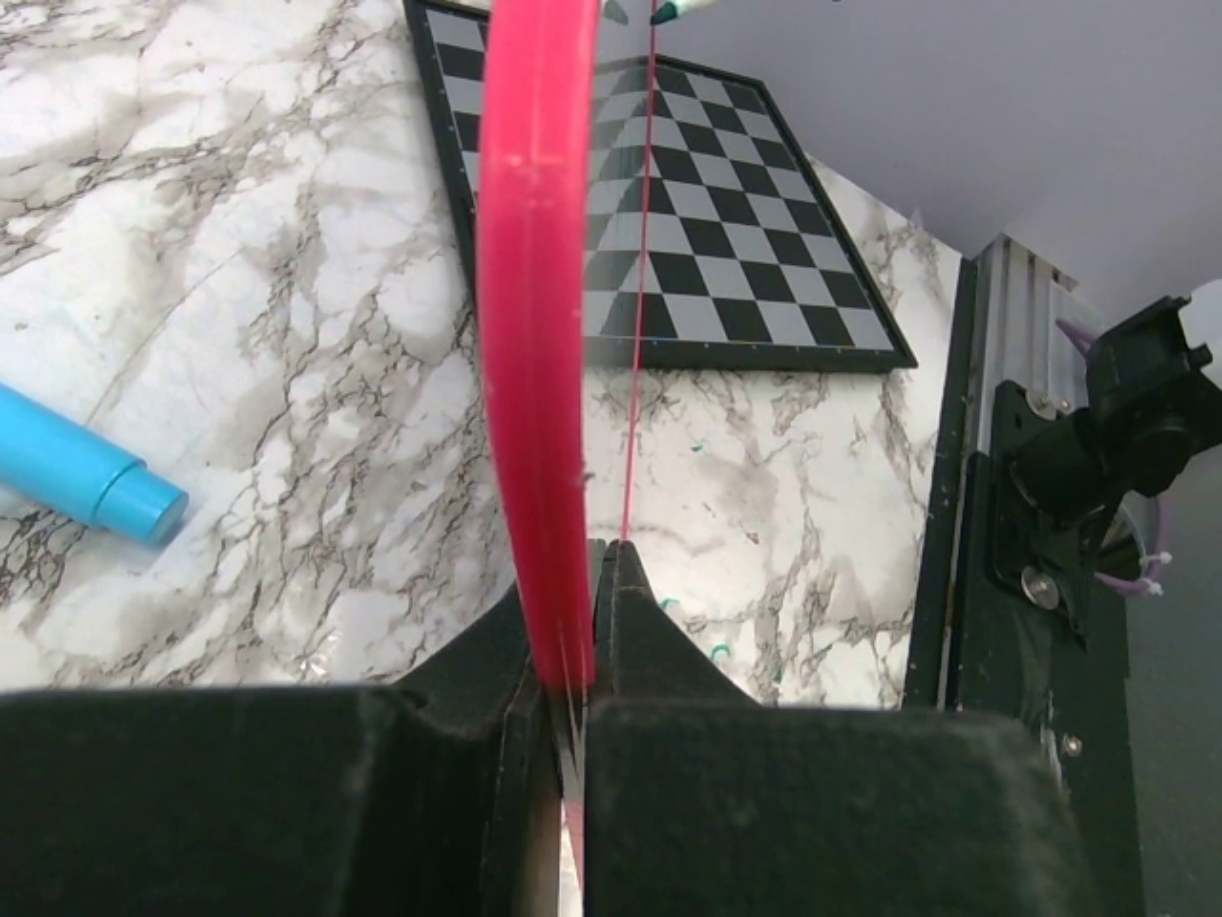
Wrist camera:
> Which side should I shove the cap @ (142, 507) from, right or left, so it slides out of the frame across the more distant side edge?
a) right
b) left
b
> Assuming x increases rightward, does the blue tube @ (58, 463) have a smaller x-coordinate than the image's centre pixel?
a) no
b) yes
b
